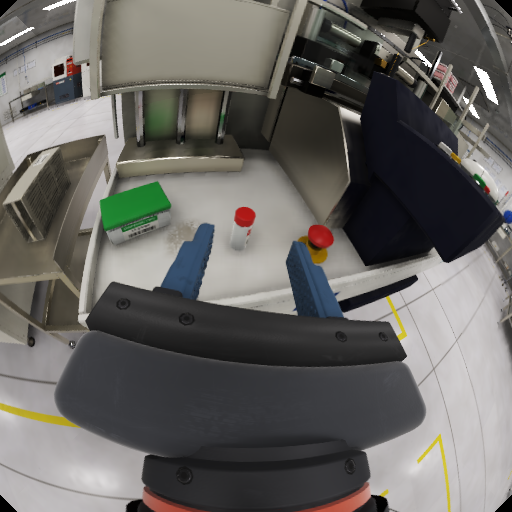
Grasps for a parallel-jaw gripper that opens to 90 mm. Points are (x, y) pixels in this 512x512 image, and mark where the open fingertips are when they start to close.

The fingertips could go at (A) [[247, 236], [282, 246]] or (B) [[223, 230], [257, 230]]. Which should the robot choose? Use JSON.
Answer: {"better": "B", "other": "finger_hits_object"}

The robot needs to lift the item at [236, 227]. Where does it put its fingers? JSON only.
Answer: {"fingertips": [[223, 227], [258, 235]]}

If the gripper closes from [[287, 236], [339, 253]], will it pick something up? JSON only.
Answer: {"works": true}

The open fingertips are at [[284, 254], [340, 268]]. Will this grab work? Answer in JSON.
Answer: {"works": false, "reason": "slips"}

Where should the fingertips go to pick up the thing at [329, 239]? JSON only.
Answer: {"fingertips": [[296, 234], [330, 258]]}

